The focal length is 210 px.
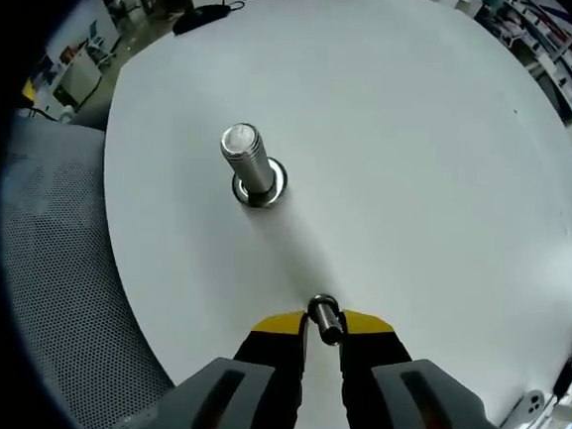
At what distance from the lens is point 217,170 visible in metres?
0.16

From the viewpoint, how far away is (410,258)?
0.13 metres

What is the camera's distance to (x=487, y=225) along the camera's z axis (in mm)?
129

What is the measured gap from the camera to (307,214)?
14.5 centimetres

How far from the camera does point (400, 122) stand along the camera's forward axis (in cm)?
15.8

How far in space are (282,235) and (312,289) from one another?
0.04m

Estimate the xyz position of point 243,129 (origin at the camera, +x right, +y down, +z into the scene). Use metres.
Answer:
(-0.020, -0.038, 0.088)

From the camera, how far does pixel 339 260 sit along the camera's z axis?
0.14 m

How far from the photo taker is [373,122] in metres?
0.16

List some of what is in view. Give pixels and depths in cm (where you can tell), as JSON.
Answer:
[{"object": "threaded stud", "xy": [249, 161], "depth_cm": 9.4}, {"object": "white table", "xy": [426, 160], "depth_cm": 14.8}, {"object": "washer", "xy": [324, 317]}]

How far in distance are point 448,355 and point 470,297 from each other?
55 millimetres

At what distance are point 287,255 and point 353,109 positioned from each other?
0.448ft

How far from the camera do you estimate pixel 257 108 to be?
17.1 centimetres

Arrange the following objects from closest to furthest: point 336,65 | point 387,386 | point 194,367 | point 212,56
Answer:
point 387,386 < point 194,367 < point 336,65 < point 212,56

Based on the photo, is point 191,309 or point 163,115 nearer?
point 191,309

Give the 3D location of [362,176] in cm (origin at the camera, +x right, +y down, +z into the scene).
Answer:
(5.7, -2.9, 14.8)

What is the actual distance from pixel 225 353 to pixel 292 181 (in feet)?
0.45

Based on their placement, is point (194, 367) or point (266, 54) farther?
point (266, 54)
